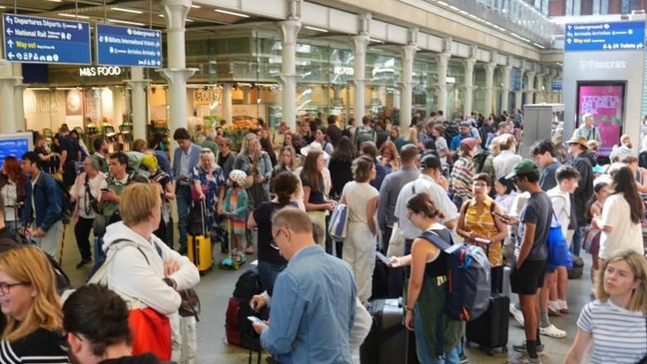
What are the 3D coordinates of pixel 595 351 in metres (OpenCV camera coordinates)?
(1.40, 0.87, 3.23)

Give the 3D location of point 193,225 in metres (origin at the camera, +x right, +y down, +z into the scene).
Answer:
(-1.74, 0.58, 8.59)

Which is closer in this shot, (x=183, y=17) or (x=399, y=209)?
(x=399, y=209)

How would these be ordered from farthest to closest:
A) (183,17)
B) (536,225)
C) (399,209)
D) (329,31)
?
(329,31)
(183,17)
(399,209)
(536,225)

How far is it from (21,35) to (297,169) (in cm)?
419

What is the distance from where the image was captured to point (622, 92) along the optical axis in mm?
14078

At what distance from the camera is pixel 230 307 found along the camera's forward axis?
6.15 meters

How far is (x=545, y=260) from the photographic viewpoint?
214 inches

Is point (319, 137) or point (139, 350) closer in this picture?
point (139, 350)

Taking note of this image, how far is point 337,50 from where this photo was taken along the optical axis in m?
22.5

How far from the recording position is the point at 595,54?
14274mm

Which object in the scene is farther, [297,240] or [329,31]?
[329,31]

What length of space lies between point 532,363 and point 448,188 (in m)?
3.80

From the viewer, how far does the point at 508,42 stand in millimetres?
33765

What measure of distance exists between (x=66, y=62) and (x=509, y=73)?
32071mm

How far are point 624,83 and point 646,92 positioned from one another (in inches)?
855

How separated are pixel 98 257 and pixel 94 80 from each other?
16.2 metres

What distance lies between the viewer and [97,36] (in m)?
10.1

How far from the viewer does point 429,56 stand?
31.2m

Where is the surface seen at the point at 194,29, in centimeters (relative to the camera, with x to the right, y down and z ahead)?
(-362, -430, 1812)

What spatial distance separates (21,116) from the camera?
1813 centimetres

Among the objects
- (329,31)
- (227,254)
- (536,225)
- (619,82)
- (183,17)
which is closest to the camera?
(536,225)

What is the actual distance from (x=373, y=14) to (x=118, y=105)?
390 inches
